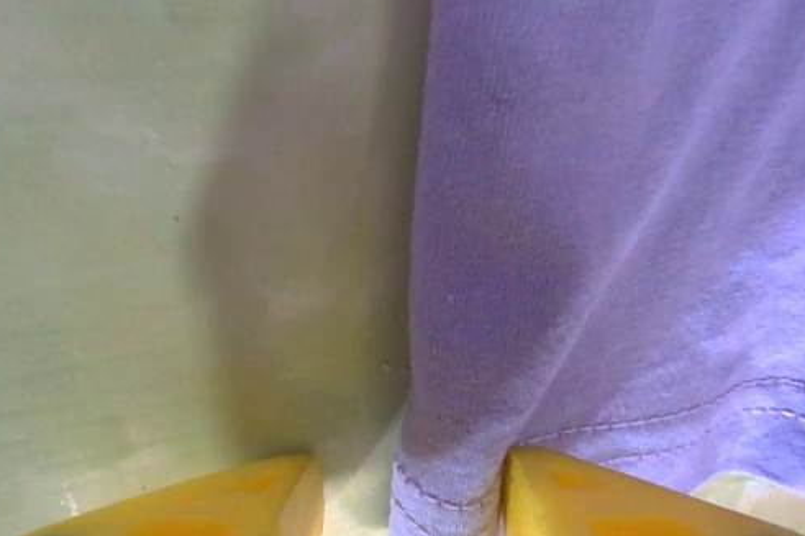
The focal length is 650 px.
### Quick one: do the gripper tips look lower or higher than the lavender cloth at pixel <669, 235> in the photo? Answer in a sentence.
In the photo, the gripper tips appear lower than the lavender cloth at pixel <669, 235>.

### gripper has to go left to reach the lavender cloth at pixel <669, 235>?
no

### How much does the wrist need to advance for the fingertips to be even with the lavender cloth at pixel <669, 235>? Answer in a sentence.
The remaining forward travel before the fingers are even with the lavender cloth at pixel <669, 235> is 0.013 m.

